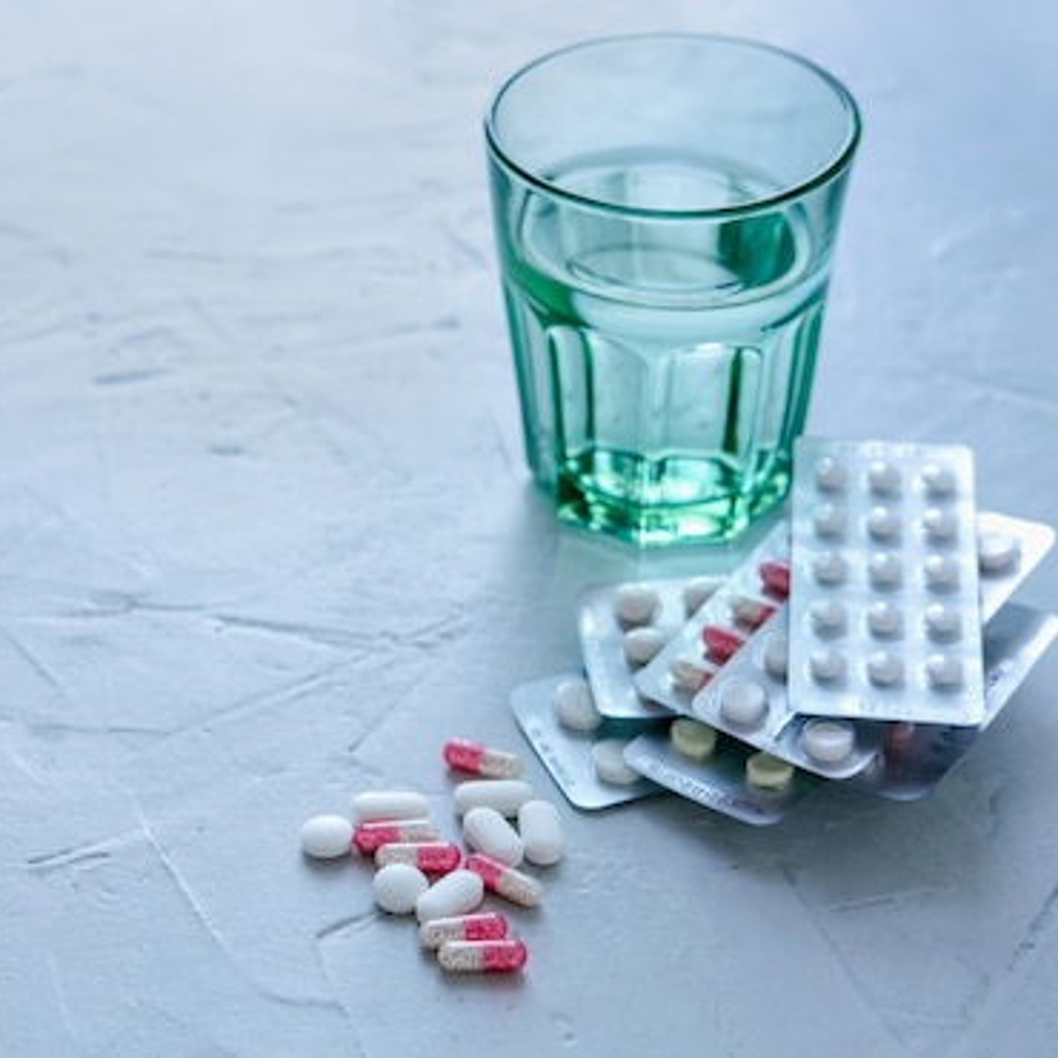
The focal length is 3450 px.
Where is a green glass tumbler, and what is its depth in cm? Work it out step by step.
Pixel: (664, 275)
Endpoints: (653, 544), (676, 35)
Apparent span = sqrt((676 - 653)**2 + (544 - 35)**2) = 510 px
Real span ~ 11.8 cm
Distance from the camera = focal length * real span / apparent span = 3450 * 11.8 / 510 = 79.8 cm
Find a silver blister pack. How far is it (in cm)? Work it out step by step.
Pixel: (885, 584)
Endpoints: (873, 441), (896, 719)
Apparent span = sqrt((896 - 873)**2 + (719 - 441)**2) = 279 px
Real span ~ 6.1 cm
Distance from the camera = focal length * real span / apparent span = 3450 * 6.1 / 279 = 75.4 cm
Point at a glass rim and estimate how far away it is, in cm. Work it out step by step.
Pixel: (687, 213)
Endpoints: (484, 130), (859, 135)
Apparent span = sqrt((859 - 484)**2 + (135 - 130)**2) = 375 px
Real span ~ 8.3 cm
Distance from the camera = focal length * real span / apparent span = 3450 * 8.3 / 375 = 76.4 cm
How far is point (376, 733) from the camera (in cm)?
76.2
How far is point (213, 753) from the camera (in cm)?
75.9
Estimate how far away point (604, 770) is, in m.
0.743
